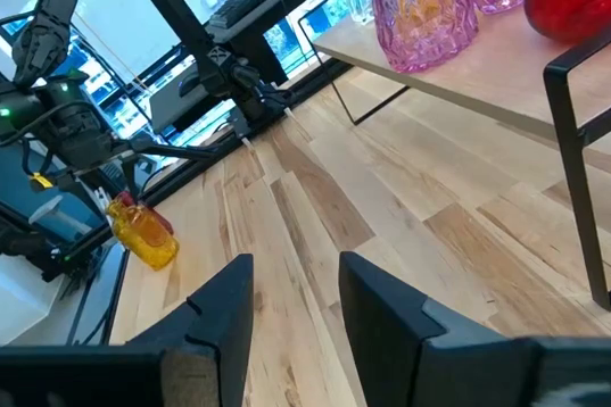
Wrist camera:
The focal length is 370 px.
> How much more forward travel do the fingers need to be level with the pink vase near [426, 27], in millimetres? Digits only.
198
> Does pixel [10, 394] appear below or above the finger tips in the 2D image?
below
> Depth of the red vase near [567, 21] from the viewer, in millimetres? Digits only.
196
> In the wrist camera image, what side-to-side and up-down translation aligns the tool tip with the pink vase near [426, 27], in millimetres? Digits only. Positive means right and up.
[+107, +83]
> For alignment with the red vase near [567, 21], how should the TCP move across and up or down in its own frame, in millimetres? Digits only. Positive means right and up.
[+152, +79]
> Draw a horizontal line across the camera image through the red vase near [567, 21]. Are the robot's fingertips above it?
no
